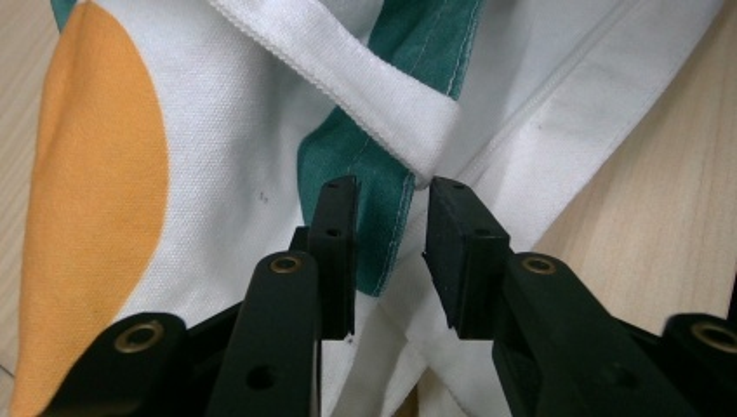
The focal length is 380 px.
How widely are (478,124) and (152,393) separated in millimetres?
125

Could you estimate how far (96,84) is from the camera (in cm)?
10.5

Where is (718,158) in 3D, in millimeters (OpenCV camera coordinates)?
(126, -18, 135)

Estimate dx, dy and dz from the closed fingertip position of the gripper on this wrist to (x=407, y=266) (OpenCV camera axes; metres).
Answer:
(0.002, 0.016, 0.008)

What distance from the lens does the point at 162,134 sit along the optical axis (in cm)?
10.1

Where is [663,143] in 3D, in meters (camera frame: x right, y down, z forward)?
(0.110, -0.025, 0.140)

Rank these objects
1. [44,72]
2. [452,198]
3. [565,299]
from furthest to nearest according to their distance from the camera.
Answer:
1. [44,72]
2. [452,198]
3. [565,299]

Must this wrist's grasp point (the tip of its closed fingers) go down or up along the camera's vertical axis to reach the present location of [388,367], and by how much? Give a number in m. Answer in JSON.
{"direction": "down", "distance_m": 0.048}

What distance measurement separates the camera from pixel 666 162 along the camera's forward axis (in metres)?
0.138

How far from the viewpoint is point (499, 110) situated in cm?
13.8

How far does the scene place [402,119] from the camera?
8.8 cm

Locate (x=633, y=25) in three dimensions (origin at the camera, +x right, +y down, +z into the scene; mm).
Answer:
(99, -68, 139)

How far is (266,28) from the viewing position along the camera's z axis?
8.1 cm

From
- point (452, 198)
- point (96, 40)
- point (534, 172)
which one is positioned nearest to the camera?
point (452, 198)

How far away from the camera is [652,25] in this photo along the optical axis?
13.8 centimetres

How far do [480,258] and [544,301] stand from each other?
0.016m

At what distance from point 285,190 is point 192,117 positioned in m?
0.033

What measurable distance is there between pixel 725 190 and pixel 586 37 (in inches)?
2.88

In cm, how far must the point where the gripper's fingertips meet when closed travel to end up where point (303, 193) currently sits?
3.3

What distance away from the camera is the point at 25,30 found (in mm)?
246

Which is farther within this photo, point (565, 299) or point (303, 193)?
point (303, 193)

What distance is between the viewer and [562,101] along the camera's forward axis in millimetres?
135

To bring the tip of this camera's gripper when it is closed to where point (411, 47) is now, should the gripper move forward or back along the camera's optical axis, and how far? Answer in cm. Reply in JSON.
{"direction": "forward", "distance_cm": 2.2}

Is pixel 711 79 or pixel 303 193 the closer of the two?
pixel 303 193

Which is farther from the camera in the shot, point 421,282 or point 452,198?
point 421,282

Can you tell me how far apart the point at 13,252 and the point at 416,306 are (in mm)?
202

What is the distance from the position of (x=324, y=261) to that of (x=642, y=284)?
4.54 inches
